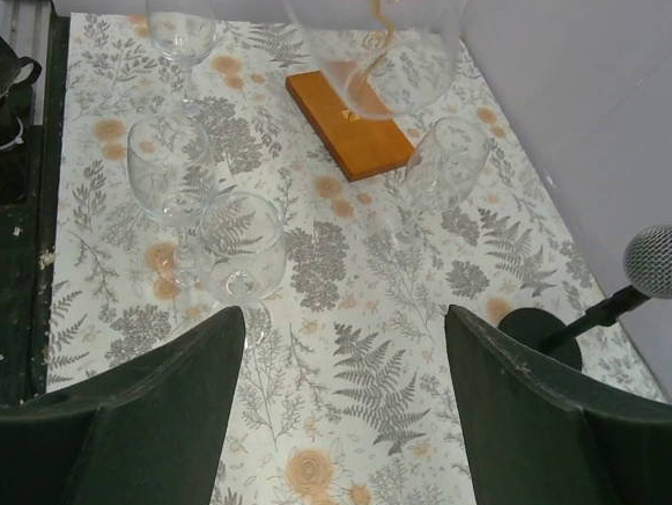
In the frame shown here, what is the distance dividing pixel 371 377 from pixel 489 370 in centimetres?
42.4

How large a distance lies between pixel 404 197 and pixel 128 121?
1.312 ft

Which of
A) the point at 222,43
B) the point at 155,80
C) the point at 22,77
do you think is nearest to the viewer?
the point at 22,77

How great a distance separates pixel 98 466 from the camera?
0.212 feet

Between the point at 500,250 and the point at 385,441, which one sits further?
the point at 500,250

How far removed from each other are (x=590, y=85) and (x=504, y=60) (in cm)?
20.6

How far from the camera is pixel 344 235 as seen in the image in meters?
0.60

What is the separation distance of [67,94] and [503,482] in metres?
0.73

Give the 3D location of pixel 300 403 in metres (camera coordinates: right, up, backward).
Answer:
(-0.038, -0.160, -0.480)

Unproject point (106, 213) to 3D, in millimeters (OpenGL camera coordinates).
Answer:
(-276, 47, -553)

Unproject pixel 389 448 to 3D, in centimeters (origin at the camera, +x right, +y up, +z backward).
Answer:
(5.6, -20.7, -47.4)

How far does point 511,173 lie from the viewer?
739 mm

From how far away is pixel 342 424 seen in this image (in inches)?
18.81

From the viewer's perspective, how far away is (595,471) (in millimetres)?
59

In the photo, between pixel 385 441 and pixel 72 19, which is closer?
pixel 385 441

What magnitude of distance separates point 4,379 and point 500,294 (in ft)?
1.87

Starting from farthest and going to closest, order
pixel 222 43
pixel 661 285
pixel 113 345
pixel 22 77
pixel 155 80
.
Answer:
pixel 222 43 → pixel 155 80 → pixel 22 77 → pixel 113 345 → pixel 661 285

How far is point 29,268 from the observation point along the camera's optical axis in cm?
50.4

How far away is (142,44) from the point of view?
28.36 inches

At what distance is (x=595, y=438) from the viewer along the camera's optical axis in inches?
2.31

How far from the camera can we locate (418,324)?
0.56m

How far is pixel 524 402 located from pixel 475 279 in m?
0.55

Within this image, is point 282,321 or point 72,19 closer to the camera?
point 282,321
